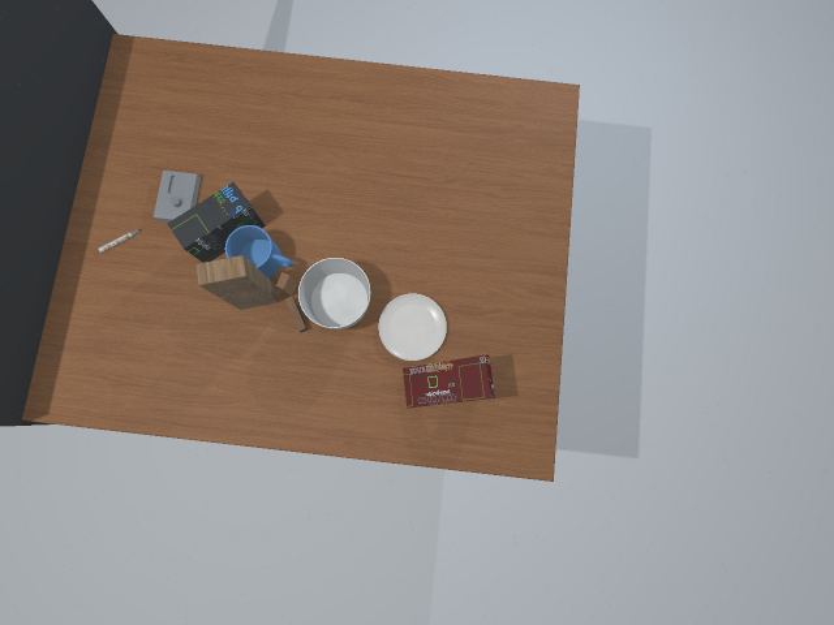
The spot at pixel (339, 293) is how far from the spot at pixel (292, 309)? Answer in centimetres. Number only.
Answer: 10
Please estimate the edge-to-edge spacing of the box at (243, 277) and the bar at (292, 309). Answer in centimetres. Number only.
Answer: 2
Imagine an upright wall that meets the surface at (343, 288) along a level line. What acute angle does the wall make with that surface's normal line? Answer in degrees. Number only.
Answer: 0
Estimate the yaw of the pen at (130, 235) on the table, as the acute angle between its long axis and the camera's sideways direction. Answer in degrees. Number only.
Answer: 30
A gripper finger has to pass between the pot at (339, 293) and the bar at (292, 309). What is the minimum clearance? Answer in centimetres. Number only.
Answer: 2
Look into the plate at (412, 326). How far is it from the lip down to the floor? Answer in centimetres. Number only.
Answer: 1
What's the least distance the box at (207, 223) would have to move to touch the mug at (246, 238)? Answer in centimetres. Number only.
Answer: 1
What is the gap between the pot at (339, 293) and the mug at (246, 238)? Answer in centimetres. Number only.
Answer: 4
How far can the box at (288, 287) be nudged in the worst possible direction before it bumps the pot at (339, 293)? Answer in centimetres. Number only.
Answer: 3
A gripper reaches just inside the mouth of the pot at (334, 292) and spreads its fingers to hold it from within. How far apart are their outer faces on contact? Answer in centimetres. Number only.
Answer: 13
